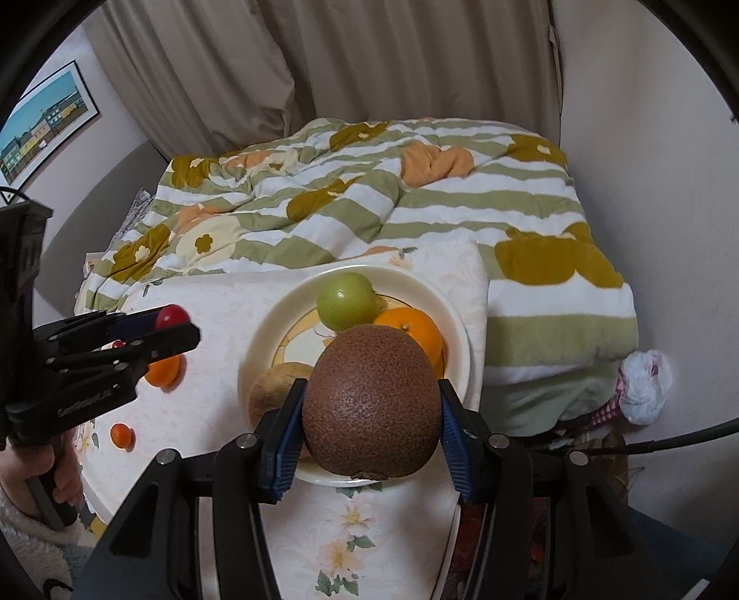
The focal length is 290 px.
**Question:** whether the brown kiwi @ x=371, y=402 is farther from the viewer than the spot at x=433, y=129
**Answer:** No

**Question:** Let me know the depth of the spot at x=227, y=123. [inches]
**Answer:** 40.3 in

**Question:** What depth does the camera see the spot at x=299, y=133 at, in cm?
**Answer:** 103.2 cm

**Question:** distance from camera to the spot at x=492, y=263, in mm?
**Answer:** 419 mm

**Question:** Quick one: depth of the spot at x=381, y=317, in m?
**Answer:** 0.219 m

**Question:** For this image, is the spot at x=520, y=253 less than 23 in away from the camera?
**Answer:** Yes

